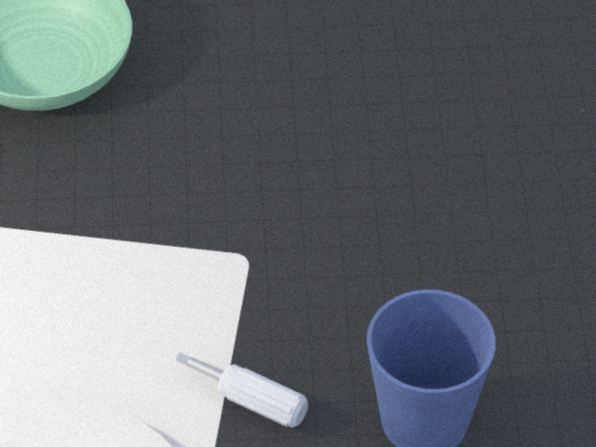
From the camera, how far is the point at [355, 140]?
Answer:
The camera is 6.6 feet from the point at [355, 140].
What's the distance to the point at [137, 335] from the camera position?
Answer:
I'd estimate 6.2 feet.
Less than 8 feet from the camera: is that where the cup @ [428, 358] is? Reply YES or NO.
Answer:
YES
Measure how far the screwdriver @ [254, 391] and the point at [277, 329] are from each other.
Answer:
Estimated: 0.3 feet.
how far between the point at [100, 415] and the cup @ [428, 358]
Answer:
It's about 0.8 feet.
